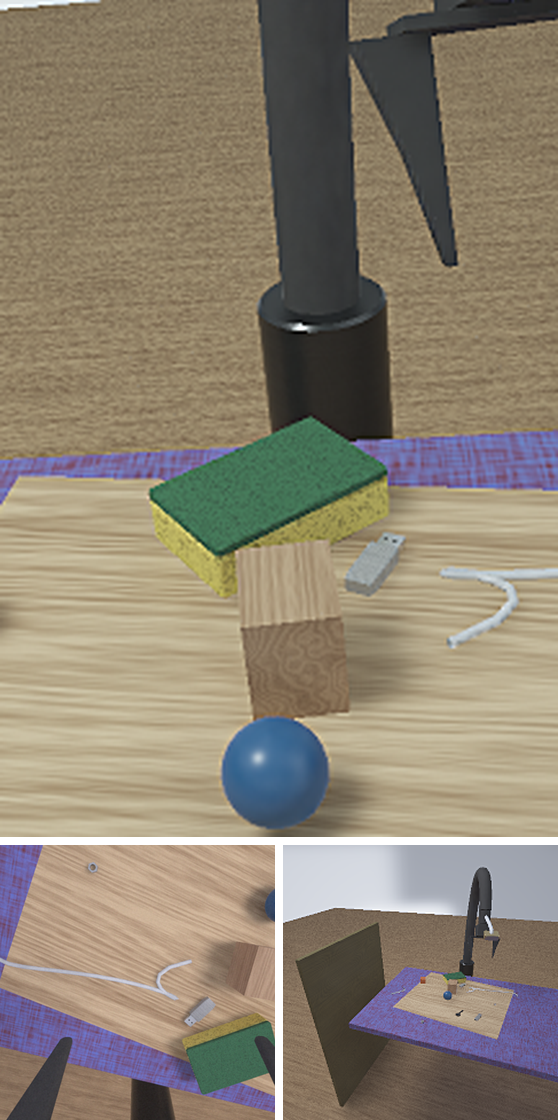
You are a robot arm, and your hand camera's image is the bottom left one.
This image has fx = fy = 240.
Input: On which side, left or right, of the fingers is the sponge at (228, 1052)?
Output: right
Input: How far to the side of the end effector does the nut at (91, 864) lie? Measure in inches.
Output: left: 2.6 in
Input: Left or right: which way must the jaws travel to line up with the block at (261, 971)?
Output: right
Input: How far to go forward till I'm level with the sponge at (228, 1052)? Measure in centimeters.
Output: about 10.7 cm
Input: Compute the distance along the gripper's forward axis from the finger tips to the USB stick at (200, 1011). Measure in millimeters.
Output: about 145 mm
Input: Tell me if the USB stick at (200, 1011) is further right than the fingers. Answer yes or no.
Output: yes
